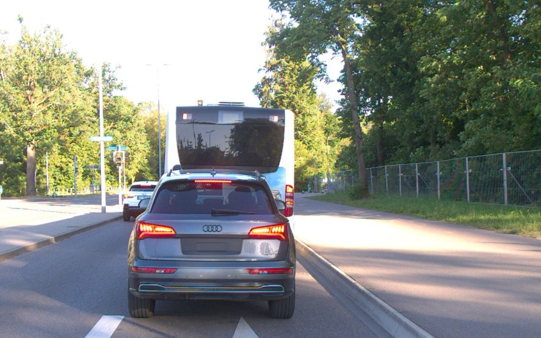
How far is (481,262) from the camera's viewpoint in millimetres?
10771

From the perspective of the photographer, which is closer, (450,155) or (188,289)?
(188,289)

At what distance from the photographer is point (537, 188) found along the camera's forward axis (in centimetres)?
2544

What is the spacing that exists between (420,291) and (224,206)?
284 centimetres

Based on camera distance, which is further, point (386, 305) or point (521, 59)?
point (521, 59)

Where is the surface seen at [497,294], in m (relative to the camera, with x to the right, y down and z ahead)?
(2.66, 1.41, 7.91)

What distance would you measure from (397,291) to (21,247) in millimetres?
9018

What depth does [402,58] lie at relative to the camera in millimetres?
40405

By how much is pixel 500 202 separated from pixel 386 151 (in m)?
29.2

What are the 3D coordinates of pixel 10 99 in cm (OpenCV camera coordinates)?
(-2650, -674, 6621)

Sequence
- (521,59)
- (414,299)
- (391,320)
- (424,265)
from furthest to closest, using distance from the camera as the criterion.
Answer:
1. (521,59)
2. (424,265)
3. (414,299)
4. (391,320)

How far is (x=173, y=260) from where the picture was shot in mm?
6717

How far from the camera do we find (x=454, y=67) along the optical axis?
30185 millimetres

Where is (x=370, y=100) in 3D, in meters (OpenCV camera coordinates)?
(7.27, -4.78, 48.86)

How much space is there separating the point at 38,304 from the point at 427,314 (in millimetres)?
4668

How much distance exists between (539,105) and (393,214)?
6.40 meters

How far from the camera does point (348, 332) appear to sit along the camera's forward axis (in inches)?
274

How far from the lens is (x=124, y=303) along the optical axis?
8330mm

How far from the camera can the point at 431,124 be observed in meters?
36.0

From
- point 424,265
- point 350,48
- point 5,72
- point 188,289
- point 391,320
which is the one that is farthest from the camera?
point 5,72

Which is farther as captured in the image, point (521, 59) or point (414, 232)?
point (521, 59)

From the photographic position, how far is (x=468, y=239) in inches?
571

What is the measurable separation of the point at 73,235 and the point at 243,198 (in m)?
12.8
